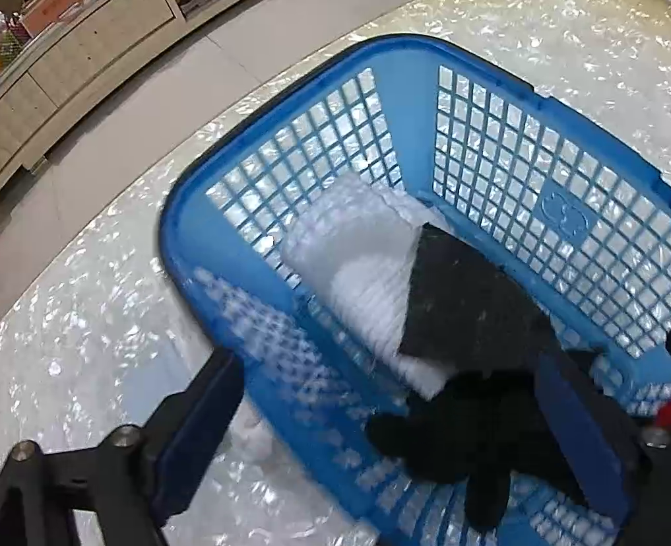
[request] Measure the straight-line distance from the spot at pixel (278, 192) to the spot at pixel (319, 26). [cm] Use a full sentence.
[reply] The real-world distance between the spot at pixel (278, 192) and the spot at pixel (319, 26) is approximately 116.7 centimetres.
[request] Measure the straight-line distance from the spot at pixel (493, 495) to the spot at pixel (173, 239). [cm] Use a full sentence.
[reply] The real-world distance between the spot at pixel (493, 495) and the spot at pixel (173, 239) is approximately 18.4 centimetres.
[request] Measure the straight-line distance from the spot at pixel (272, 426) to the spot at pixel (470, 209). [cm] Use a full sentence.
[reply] The real-world distance between the spot at pixel (272, 426) and the spot at pixel (470, 209) is approximately 19.8 centimetres.
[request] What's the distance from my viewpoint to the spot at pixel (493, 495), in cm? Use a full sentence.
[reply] The spot at pixel (493, 495) is at a depth of 15.6 centimetres.
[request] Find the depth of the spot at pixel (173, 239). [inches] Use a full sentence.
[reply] Measured from the camera, the spot at pixel (173, 239) is 6.7 inches away.
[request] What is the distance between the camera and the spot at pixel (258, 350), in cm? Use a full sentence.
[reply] Seen from the camera, the spot at pixel (258, 350) lies at a depth of 15.5 centimetres.
